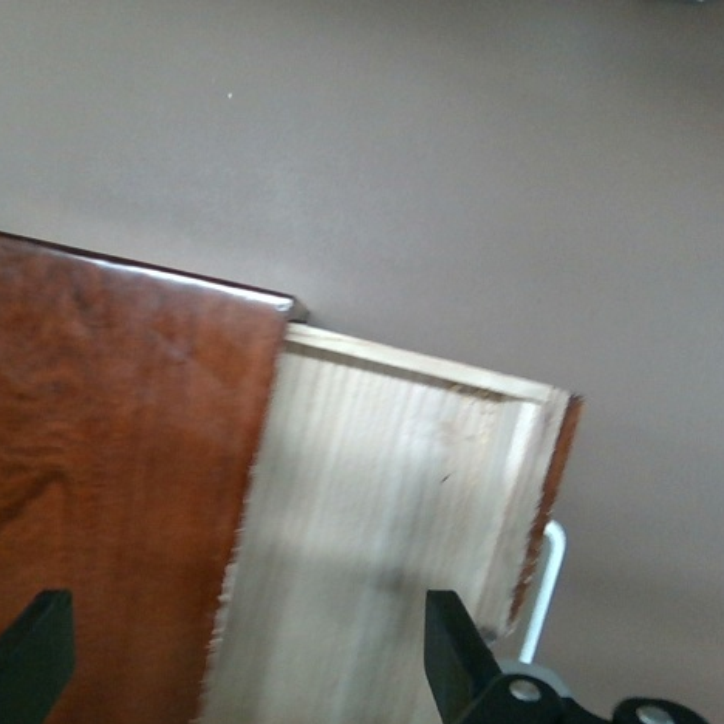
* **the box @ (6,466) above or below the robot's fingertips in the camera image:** above
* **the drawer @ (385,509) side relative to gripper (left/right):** right
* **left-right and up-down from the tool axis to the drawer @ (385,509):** right by 7.4 cm, then down by 4.5 cm
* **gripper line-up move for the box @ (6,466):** left by 13.7 cm, then up by 0.3 cm
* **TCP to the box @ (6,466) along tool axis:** 14.9 cm
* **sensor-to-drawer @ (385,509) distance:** 39.5 cm
